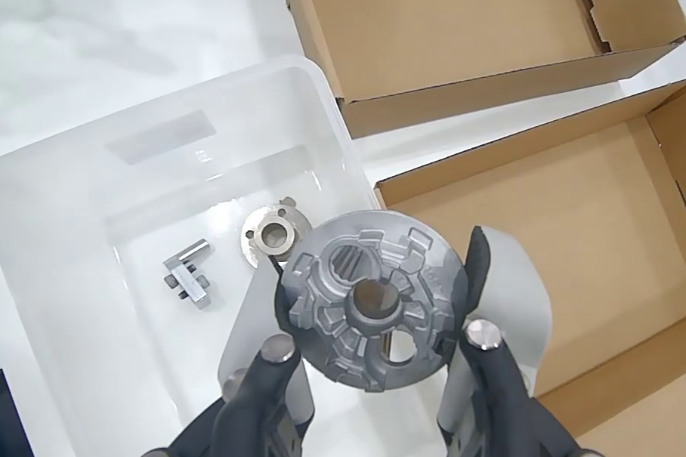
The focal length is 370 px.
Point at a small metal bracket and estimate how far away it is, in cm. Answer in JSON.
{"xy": [188, 280], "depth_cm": 26.8}
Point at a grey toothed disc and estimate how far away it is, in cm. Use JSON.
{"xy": [372, 310], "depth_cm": 10.5}
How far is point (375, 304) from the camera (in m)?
0.105
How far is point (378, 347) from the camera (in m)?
0.105
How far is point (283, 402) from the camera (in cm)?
8.2
